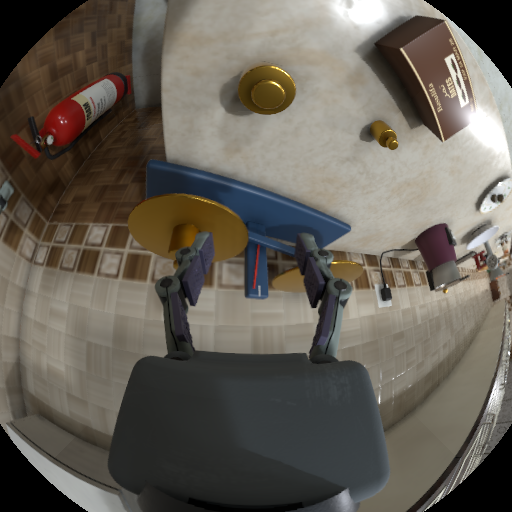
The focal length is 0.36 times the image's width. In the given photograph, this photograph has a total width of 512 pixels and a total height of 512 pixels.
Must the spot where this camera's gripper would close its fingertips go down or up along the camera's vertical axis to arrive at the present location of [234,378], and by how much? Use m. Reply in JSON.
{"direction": "down", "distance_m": 0.035}

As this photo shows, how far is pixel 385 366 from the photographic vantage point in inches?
15.99

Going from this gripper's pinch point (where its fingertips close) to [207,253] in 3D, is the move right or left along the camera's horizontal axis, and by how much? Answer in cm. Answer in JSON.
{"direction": "left", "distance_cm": 3.5}

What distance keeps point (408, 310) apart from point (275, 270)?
0.569 m

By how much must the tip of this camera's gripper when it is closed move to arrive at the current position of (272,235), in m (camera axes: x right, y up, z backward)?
(0.038, 0.044, -0.271)

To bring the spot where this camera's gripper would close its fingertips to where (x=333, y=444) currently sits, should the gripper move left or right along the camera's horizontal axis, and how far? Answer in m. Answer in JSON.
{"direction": "right", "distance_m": 0.020}

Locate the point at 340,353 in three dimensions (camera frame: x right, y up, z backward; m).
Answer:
(0.222, -0.256, -0.403)

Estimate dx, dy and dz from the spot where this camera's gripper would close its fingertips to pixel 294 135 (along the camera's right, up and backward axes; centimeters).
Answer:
(5.3, 16.1, -6.9)

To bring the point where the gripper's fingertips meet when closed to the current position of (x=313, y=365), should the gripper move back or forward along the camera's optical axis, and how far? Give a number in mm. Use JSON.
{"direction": "back", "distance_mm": 93}

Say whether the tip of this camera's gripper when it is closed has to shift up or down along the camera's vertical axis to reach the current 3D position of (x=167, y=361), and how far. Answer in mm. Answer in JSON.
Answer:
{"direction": "down", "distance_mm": 34}

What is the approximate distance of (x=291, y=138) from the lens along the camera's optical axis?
21.4 centimetres

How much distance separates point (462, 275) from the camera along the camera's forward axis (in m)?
0.841

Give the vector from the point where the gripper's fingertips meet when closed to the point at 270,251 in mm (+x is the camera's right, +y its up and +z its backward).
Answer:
(39, 10, -341)

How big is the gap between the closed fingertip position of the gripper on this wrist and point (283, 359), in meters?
0.096

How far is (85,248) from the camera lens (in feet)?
1.162

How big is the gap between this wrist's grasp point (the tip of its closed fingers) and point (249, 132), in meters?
0.174

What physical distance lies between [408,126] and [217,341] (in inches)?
20.66

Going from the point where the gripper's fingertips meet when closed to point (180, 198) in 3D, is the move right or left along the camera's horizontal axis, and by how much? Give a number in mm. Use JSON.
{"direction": "left", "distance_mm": 82}

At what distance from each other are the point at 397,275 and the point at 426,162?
50.6cm

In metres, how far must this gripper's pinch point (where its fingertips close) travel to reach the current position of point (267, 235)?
0.276
